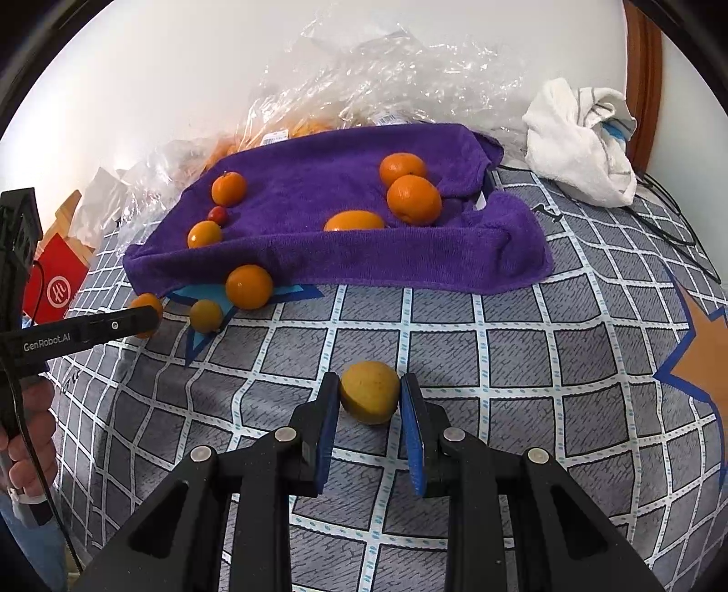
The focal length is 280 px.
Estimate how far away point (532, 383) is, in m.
0.124
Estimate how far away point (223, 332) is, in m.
0.180
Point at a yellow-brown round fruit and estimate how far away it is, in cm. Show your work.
Location: (370, 385)
Endpoints: (340, 390), (398, 394)
Apparent size = √((398 − 340)² + (394 − 390)²) = 58 px
True size ≈ 2.4 cm
Depth = focal length × true size ÷ apparent size = 280 × 2.4 ÷ 58 = 11.6 cm
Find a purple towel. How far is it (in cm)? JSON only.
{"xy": [301, 181], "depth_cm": 28.1}
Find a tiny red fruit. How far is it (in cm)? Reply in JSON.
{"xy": [218, 214], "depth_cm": 24.6}
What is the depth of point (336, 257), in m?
0.171
